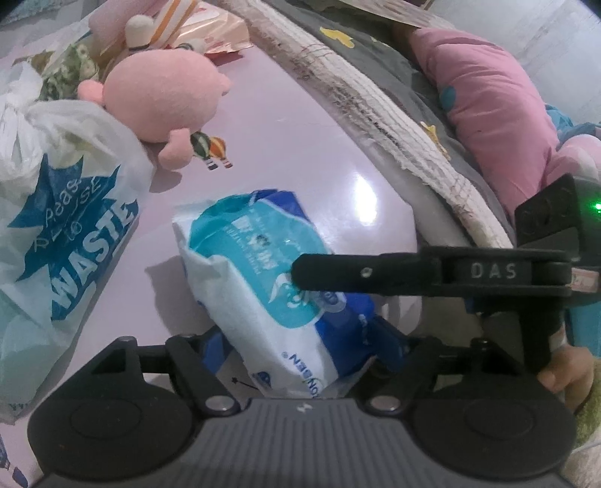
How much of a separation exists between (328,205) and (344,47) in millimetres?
312

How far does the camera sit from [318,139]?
0.866ft

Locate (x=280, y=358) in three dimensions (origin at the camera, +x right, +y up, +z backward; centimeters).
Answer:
(-0.8, -4.2, -11.3)

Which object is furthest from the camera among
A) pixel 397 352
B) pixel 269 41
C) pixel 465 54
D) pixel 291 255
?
pixel 465 54

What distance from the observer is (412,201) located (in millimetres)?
272

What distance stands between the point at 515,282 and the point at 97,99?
259mm

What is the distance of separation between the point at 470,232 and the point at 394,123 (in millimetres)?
151

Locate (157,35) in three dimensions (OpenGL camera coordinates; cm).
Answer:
(-13.1, 20.5, -17.3)

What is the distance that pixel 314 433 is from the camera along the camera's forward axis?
0.168 feet

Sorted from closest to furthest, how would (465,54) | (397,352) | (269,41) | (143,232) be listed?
(397,352)
(143,232)
(269,41)
(465,54)

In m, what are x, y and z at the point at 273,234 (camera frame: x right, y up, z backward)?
(-0.012, 0.011, -0.132)

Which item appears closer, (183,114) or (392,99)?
(183,114)

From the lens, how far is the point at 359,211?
246 millimetres

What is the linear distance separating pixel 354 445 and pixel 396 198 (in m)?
0.260

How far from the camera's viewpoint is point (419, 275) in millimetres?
105

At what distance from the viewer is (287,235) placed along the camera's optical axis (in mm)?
134

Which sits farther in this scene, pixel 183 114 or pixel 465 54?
pixel 465 54

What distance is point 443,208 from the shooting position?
0.912 ft

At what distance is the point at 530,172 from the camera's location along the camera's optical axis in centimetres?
28.8

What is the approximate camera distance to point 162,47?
0.616ft

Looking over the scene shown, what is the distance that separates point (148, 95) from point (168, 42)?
109 mm

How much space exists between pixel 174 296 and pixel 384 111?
0.942ft

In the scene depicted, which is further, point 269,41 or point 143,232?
point 269,41
